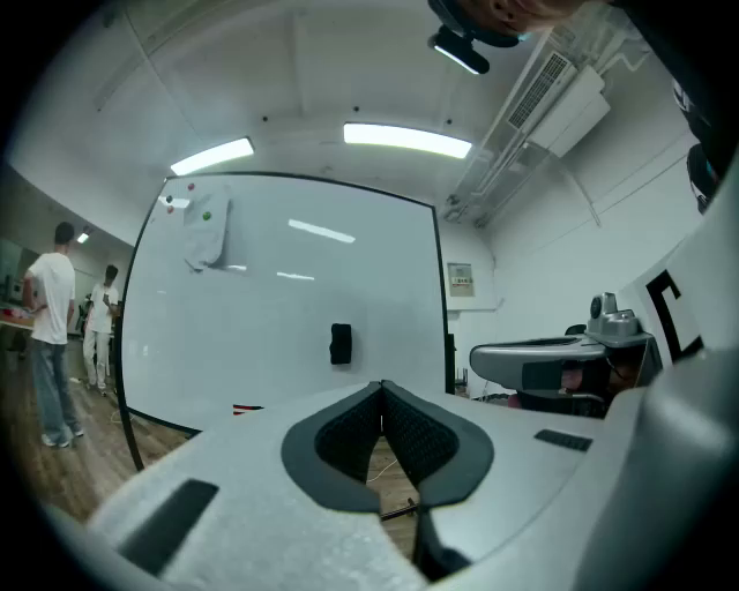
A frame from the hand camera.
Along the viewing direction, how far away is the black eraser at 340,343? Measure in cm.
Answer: 47.5 centimeters
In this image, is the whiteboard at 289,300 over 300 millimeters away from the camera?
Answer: Yes
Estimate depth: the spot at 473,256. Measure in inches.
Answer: 115.8 inches
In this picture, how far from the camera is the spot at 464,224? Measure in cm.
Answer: 305.9 centimeters
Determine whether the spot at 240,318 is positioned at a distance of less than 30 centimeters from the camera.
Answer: No
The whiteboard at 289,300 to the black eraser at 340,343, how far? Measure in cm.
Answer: 19.5 centimeters
